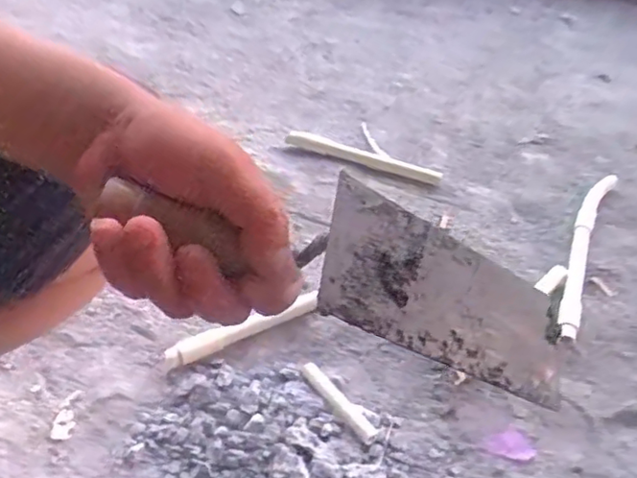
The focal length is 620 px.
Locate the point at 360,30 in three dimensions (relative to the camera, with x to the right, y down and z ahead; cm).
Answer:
(8.6, -43.2, 128.7)

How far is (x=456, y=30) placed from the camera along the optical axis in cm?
118.7

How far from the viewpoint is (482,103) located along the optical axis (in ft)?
3.49

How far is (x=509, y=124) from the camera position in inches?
40.03

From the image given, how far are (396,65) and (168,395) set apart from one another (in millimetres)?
767

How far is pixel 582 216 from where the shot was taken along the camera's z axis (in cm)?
86.1

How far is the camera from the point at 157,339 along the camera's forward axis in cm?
70.7

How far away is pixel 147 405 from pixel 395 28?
0.92 metres

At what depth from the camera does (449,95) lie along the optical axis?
1.06 m

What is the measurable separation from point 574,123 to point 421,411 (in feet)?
1.94

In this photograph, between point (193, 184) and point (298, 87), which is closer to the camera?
point (193, 184)

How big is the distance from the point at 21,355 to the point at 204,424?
22.4cm

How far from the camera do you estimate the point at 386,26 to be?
1260 mm

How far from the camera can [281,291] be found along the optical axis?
0.30 m

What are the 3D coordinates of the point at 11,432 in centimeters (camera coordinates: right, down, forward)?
(-30.5, 19.2, 61.7)

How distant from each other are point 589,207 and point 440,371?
35.8cm

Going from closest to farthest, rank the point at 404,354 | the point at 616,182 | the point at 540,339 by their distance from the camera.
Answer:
the point at 540,339
the point at 404,354
the point at 616,182

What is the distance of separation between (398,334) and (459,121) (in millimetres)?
796

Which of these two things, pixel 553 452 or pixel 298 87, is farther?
pixel 298 87

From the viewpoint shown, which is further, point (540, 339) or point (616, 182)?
point (616, 182)

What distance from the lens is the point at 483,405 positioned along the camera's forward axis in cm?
66.9

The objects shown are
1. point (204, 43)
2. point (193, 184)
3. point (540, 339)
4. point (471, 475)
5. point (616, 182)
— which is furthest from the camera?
point (204, 43)

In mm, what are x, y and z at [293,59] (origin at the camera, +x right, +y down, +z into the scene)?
(-49, -348, 1202)
